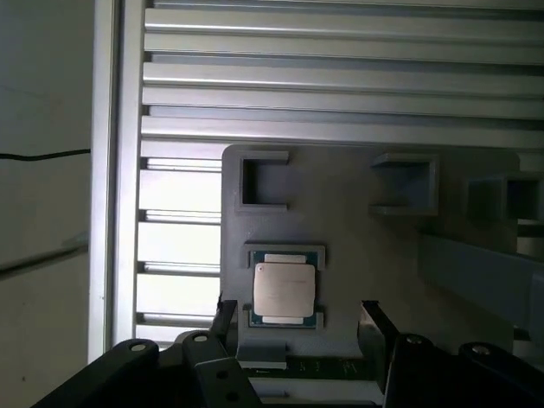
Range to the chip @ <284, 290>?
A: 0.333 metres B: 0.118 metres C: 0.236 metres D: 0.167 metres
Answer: C
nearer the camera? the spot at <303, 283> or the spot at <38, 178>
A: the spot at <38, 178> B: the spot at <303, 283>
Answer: B
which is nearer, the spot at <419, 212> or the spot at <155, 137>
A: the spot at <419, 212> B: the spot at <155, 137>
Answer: A
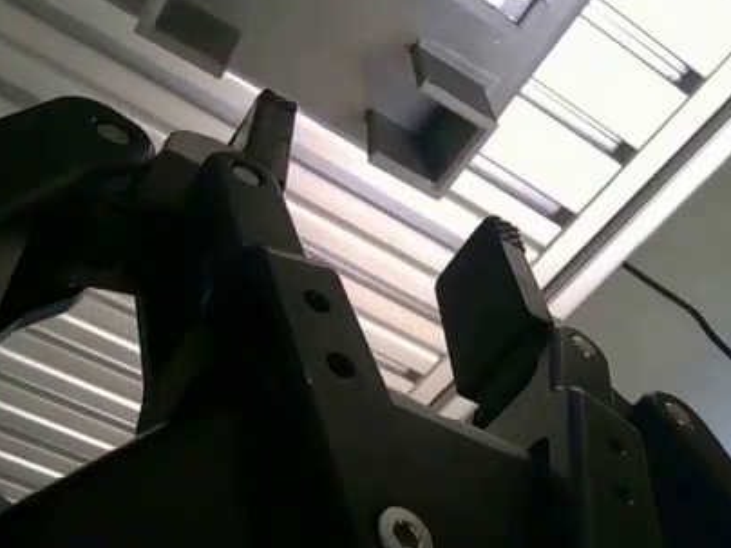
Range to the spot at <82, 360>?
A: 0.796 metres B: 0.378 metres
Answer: B
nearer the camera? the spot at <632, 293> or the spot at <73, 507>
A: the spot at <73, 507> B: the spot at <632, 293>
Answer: A
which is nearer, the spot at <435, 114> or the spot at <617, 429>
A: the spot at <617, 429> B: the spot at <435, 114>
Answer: A
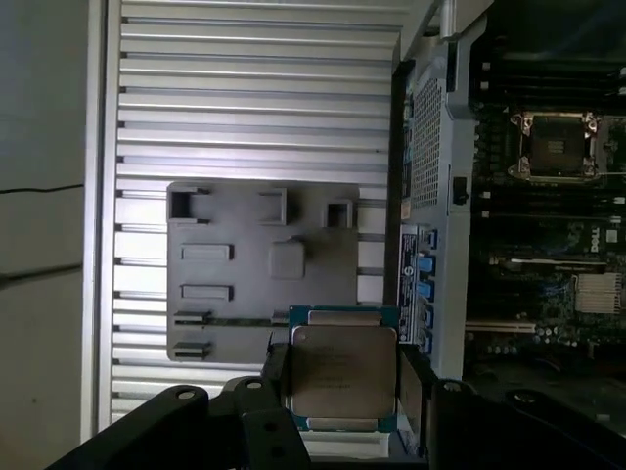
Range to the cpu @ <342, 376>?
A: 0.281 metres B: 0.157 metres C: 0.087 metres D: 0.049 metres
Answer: B
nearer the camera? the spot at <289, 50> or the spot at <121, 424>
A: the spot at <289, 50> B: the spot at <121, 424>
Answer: B
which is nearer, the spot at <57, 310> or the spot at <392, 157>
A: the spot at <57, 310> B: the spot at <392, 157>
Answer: B
